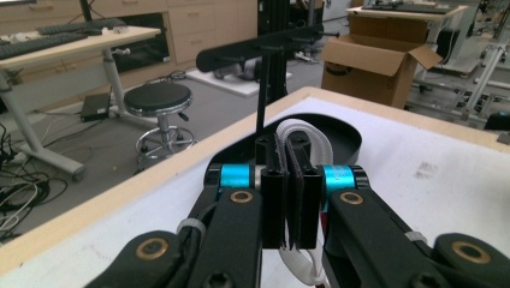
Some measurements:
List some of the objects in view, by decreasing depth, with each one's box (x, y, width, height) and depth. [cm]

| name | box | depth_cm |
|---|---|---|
| wooden drawer cabinet | [237, 0, 20, 41] | 324.8 |
| wooden drawer cabinet | [214, 1, 24, 45] | 308.9 |
| wooden drawer cabinet | [173, 31, 42, 33] | 281.8 |
| wooden drawer cabinet | [168, 4, 47, 32] | 273.4 |
| wooden desk | [346, 6, 121, 16] | 152.6 |
| cardboard box | [321, 17, 120, 91] | 152.1 |
| wooden desk | [0, 26, 160, 152] | 134.4 |
| black round stool | [124, 83, 71, 77] | 117.4 |
| black oval tray | [209, 114, 153, 50] | 47.5 |
| wooden desk | [0, 88, 510, 200] | 39.8 |

